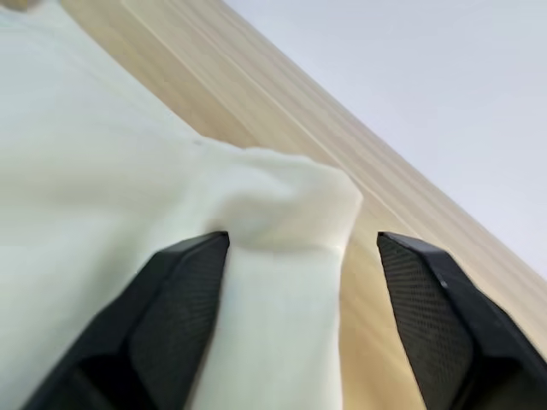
How far away does the surface at [241, 219] sit from the point where this was shot (centimeters)? 10.1 centimeters
How far off is the surface at [259, 295] from whoever took this picture (centimeters)? 9.3 centimeters
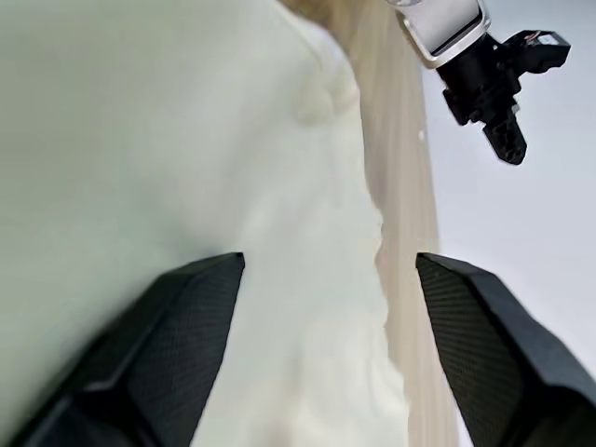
How far away does the surface at [473, 99] sit from the point where this was shot (centimeters)? 27.3 centimeters
How far off is the surface at [430, 49] from whoever took this picture (centimeters)? 24.8 centimeters
